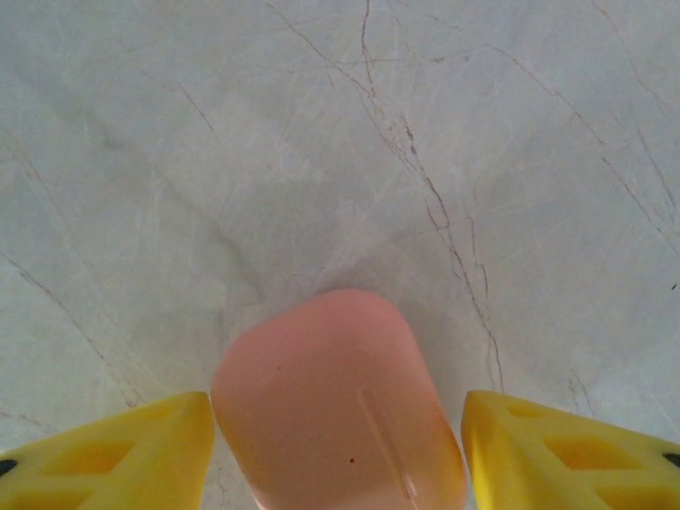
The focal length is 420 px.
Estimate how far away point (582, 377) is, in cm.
11.2
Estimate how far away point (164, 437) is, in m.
0.071
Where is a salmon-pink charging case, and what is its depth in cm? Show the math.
Pixel: (329, 413)
Endpoints: (238, 462), (433, 385)
Size in pixels = √((433 − 238)² + (462 − 385)²) = 210 px
Physical size ≈ 4.3 cm
Distance = focal length × physical size ÷ size in pixels = 420 × 4.3 ÷ 210 = 8.6 cm
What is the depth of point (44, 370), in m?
0.093
